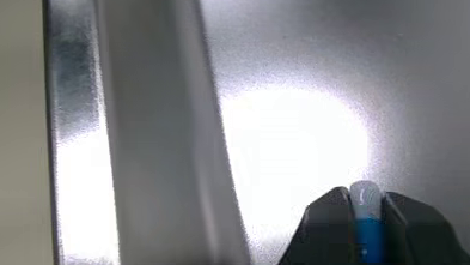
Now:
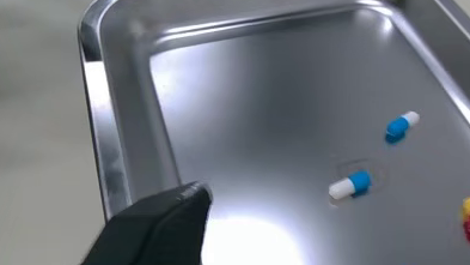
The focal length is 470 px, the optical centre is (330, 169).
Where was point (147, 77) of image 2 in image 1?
[192, 9]
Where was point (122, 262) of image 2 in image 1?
on the gripper
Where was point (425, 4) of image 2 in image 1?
out of view
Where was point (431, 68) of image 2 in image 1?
out of view
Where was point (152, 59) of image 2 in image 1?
out of view
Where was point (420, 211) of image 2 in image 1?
out of view
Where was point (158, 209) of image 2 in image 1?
on the gripper
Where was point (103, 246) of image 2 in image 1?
on the gripper
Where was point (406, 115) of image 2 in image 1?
out of view
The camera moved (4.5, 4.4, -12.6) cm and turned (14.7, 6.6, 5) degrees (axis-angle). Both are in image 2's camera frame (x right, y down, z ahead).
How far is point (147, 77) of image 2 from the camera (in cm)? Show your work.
Match in image 1: (192, 9)
Lens distortion: small
Corrected for the turn = (192, 9) rotated by (-14.7, -6.6, -5) degrees = (131, 146)
Disparity in y = 146 - 77 = 69 px
Pixels from centre = 146 - 169 = -23 px
Depth = (focal length * move down - pixels from centre * move ahead) / disparity = (470 * 4.4 - (-23) * (-12.6)) / 69 = (2068 - 289.8) / 69 = 1778.2 / 69 = 25.8 cm
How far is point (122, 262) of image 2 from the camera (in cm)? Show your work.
Match in image 1: it moves with the camera, so can't triangulate
Depth by eye: about 6.5 cm
